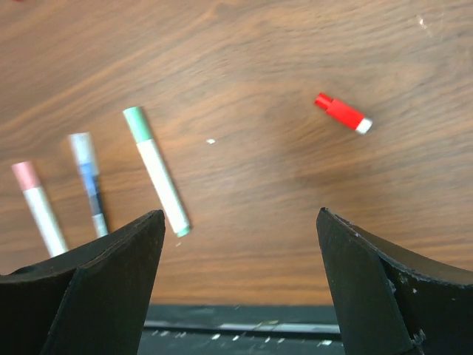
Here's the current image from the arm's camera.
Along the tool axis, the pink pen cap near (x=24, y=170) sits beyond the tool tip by 130 mm.
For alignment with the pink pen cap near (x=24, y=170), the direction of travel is left.
